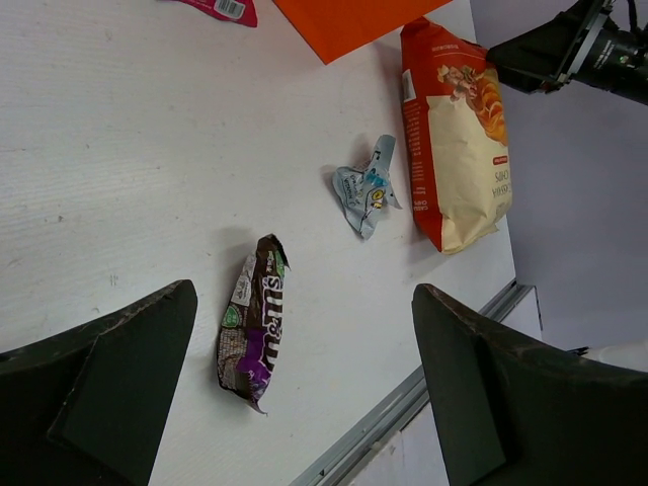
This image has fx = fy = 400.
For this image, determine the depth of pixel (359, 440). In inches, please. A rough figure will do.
15 in
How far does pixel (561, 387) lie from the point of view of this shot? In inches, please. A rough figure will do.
2 in
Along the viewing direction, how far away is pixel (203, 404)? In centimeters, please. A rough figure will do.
27 cm
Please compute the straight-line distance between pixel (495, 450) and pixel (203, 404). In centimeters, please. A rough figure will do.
24 cm
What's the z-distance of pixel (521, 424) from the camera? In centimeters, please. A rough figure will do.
7 cm
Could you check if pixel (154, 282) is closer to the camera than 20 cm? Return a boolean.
false
